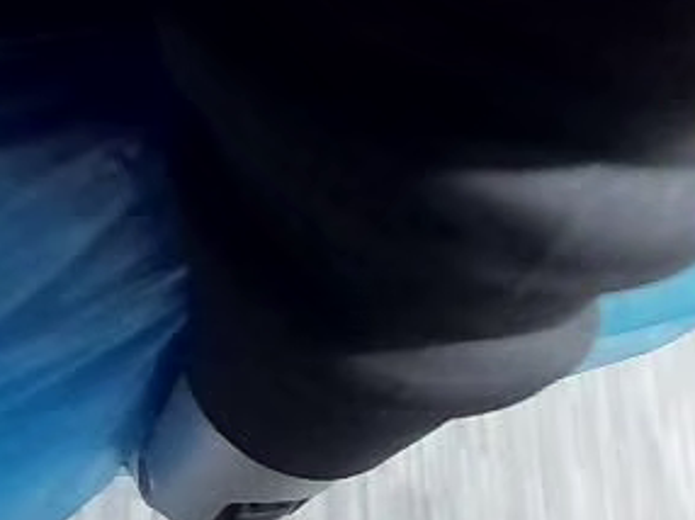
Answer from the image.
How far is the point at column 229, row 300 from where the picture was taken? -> roughly 73 mm
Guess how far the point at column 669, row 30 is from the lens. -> roughly 52 mm
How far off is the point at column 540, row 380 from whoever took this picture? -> roughly 95 mm
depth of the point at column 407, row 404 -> roughly 83 mm
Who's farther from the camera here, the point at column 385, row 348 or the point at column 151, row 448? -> the point at column 151, row 448
